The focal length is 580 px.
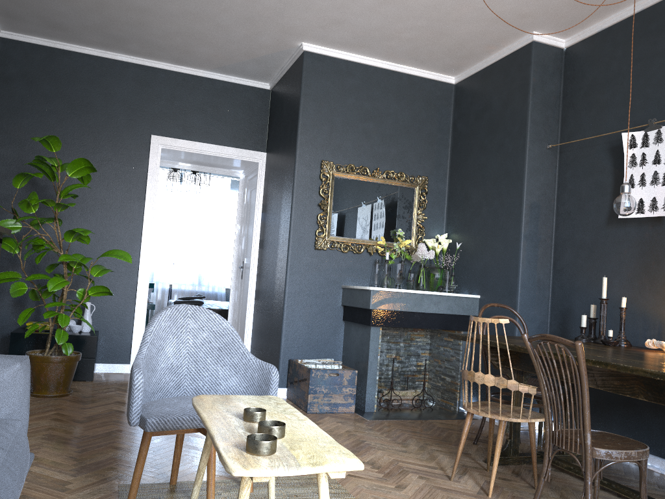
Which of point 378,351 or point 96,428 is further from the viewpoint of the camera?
point 378,351

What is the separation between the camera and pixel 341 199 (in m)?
5.00

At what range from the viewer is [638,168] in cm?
366

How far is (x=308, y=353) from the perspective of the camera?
16.0 feet

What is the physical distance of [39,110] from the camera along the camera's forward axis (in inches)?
206

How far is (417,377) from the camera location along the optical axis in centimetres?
519

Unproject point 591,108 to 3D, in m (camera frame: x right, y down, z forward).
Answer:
(1.89, -1.09, 4.20)

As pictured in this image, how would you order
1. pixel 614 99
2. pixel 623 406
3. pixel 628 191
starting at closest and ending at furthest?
pixel 628 191 → pixel 623 406 → pixel 614 99

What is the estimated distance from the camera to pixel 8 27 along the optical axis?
5.05 meters

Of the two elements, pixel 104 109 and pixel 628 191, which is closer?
pixel 628 191

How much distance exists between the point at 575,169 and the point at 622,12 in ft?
3.62

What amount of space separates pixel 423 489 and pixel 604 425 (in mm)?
1739

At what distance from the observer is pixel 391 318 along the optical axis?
452 centimetres

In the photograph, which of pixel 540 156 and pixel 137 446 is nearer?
pixel 137 446

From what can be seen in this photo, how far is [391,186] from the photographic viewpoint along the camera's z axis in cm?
517

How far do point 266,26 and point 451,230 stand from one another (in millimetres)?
2376

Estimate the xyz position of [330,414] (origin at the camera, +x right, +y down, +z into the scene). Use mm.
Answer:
(-12, 1160, 4280)

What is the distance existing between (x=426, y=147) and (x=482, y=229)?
1005 mm

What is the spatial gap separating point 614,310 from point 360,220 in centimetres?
215

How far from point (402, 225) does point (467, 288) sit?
811mm

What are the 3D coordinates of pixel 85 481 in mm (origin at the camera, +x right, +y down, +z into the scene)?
(-1095, 988, 2551)

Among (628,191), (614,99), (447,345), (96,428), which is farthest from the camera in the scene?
(447,345)

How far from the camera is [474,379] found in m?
2.92
